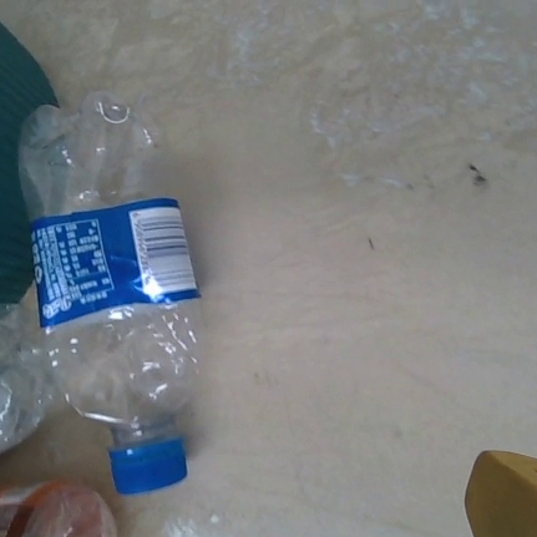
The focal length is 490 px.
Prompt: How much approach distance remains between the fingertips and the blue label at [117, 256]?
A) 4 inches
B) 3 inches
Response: A) 4 inches

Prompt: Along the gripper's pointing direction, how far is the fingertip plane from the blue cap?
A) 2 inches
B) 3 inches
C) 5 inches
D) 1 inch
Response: B) 3 inches

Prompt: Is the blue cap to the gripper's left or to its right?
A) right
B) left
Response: B) left

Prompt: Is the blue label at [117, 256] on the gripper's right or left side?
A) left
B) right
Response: A) left

